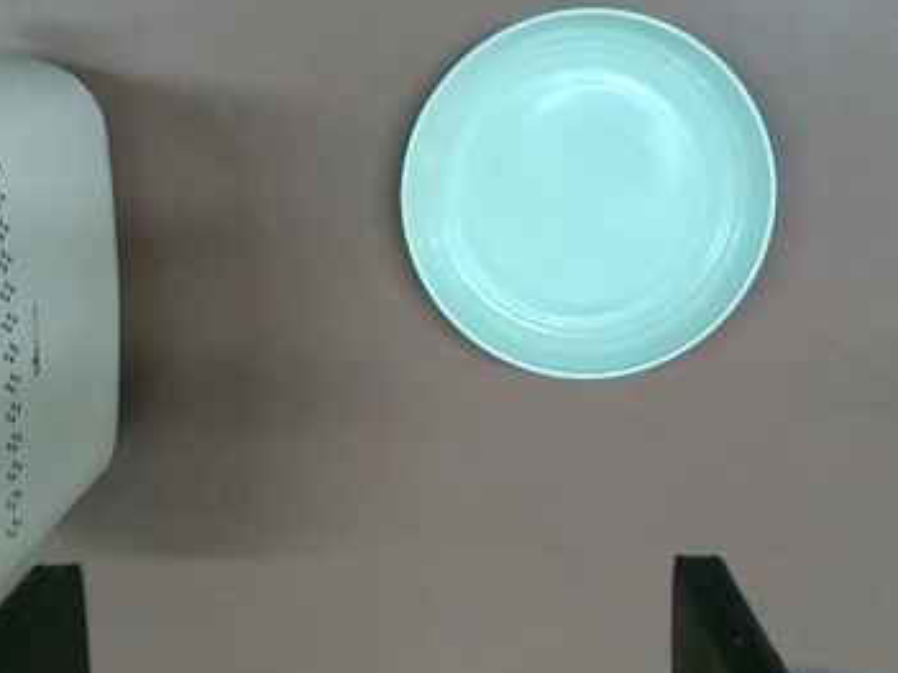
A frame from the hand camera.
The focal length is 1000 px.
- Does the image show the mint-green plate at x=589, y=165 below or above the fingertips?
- above
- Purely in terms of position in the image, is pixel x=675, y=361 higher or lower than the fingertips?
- higher
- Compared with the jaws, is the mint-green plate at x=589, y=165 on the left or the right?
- right
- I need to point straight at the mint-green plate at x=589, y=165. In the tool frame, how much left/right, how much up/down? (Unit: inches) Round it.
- right 3 inches, up 2 inches
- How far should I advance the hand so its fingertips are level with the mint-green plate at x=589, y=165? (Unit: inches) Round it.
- approximately 15 inches
